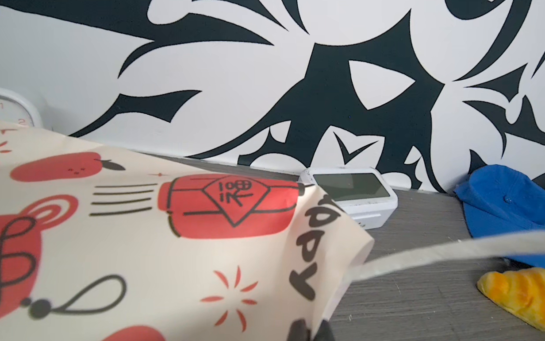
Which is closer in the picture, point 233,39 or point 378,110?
point 233,39

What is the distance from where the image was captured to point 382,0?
0.370 m

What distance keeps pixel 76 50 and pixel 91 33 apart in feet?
0.085

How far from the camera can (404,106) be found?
0.464 m

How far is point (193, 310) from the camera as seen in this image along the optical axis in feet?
0.415

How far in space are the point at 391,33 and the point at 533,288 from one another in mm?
358

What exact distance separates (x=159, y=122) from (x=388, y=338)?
0.372 metres

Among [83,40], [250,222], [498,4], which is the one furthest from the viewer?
[498,4]

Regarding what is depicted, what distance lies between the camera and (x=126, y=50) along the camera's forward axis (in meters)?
0.370

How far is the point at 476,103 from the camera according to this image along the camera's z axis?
0.479 meters

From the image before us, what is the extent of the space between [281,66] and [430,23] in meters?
0.218

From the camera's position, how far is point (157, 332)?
0.121 m

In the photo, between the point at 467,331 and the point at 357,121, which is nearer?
the point at 467,331

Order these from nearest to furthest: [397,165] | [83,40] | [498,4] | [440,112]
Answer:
1. [83,40]
2. [498,4]
3. [440,112]
4. [397,165]

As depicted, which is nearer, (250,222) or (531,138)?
(250,222)

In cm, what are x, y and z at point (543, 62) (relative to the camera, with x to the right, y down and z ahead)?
(46.0, -17.1, 45.2)

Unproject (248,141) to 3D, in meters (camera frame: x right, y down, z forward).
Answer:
(-0.032, -0.042, 0.458)

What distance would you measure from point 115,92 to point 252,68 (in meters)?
0.172

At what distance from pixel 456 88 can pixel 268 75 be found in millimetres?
312

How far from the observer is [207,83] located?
404mm

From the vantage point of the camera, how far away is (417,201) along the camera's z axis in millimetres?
496

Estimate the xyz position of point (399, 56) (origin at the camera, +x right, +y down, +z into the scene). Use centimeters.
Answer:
(18.8, -15.7, 41.6)

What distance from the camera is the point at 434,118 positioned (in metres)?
0.485
